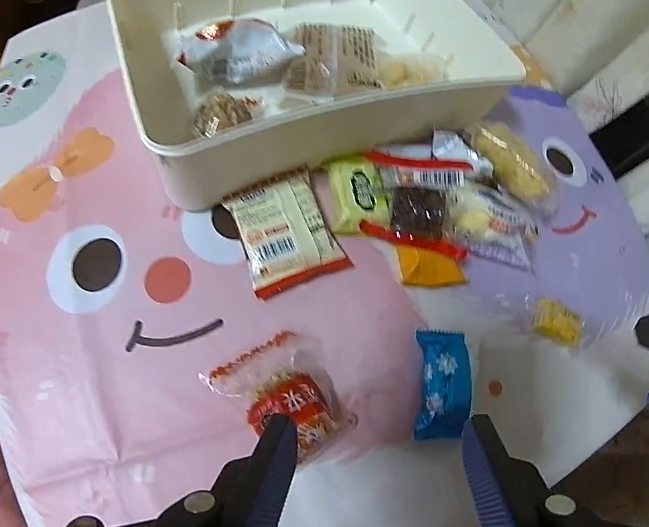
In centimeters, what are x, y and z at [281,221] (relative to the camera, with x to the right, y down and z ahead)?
(-3.0, -3.0, 28.7)

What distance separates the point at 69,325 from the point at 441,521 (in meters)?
0.295

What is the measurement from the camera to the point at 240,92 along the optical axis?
0.344 meters

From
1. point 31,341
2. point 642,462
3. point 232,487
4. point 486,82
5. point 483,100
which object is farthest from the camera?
point 642,462

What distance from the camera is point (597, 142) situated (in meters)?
0.447

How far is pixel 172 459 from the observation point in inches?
8.97

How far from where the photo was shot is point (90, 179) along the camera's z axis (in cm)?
29.1

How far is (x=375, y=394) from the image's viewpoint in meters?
0.267

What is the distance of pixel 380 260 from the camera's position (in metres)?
0.306

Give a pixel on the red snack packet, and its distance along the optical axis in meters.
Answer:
(290, 394), 0.230 meters

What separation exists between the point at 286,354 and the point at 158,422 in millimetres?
97

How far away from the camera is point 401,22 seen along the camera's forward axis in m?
0.421

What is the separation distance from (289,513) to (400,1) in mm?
511

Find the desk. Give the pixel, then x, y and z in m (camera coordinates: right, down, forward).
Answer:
(61, 377), at (-0.183, 0.069, 0.233)

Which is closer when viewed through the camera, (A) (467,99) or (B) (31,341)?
(B) (31,341)

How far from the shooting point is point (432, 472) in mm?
251

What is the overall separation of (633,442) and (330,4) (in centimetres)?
70.6

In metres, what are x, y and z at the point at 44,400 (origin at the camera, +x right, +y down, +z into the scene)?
(-0.196, 0.084, 0.224)

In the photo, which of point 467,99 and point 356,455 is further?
point 467,99

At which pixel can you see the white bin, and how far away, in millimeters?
[176, 35], 364 millimeters
